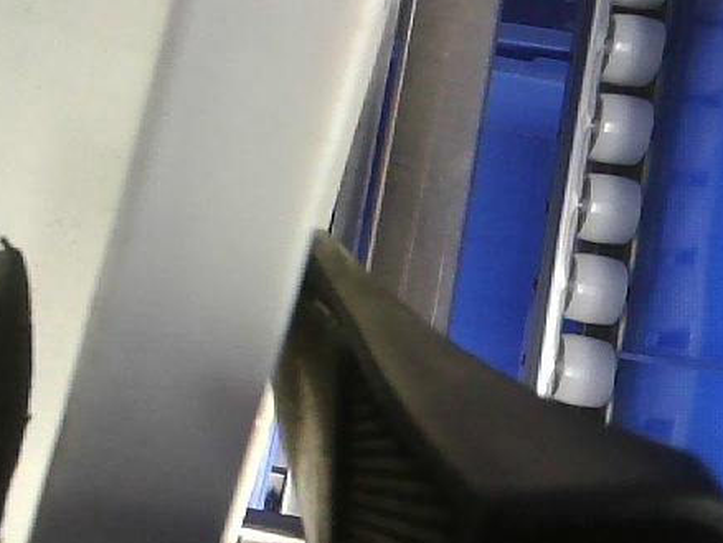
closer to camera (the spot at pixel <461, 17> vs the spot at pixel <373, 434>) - The spot at pixel <373, 434>.
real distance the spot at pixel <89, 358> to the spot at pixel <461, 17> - 25cm.
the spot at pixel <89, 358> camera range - 8cm.
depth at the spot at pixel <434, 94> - 30cm.
